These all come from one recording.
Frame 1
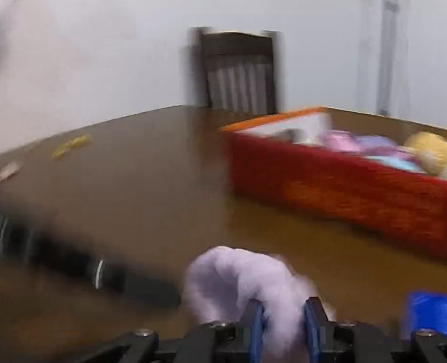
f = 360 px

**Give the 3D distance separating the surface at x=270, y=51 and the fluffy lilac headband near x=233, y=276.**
Roughly 121.4 cm.

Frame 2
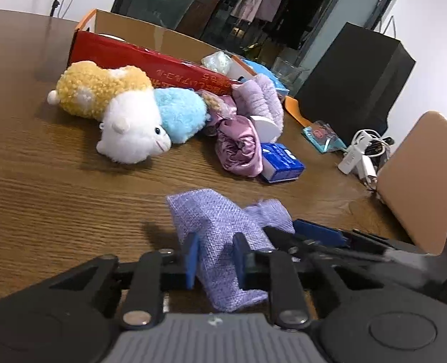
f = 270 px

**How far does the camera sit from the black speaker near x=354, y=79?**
Roughly 59.3 cm.

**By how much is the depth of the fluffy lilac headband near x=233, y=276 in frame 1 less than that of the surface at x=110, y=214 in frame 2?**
2.8 cm.

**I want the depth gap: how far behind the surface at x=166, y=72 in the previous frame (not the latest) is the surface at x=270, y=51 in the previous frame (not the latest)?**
Roughly 23.5 cm.

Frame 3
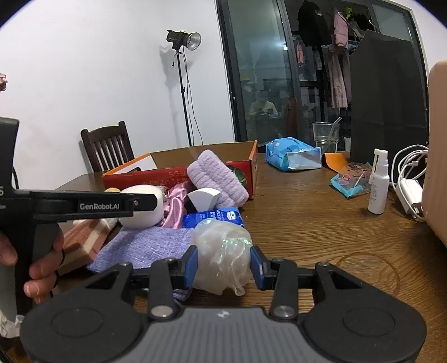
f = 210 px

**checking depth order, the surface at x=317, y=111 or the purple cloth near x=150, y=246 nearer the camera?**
The purple cloth near x=150, y=246.

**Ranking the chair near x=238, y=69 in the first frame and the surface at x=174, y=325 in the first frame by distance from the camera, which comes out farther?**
The chair near x=238, y=69 in the first frame.

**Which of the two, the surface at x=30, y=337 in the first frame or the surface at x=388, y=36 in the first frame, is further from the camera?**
The surface at x=388, y=36 in the first frame.

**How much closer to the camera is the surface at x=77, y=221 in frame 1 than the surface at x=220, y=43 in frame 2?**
304.3 cm.

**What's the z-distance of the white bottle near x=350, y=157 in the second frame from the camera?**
Roughly 50.3 cm.

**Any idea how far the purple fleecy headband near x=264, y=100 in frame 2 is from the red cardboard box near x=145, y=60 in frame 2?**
Roughly 16.8 cm.

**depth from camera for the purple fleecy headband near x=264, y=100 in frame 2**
Roughly 35.5 cm.

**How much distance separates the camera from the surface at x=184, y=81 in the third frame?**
Roughly 167.9 cm.

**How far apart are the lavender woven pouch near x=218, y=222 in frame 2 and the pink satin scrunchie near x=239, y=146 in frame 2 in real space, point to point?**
Roughly 14.7 cm.

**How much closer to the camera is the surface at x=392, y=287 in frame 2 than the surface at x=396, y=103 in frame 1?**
165.5 cm.

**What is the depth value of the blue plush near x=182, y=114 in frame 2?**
Roughly 28.0 cm.

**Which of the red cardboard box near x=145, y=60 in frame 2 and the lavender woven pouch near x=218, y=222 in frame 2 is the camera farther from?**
The red cardboard box.

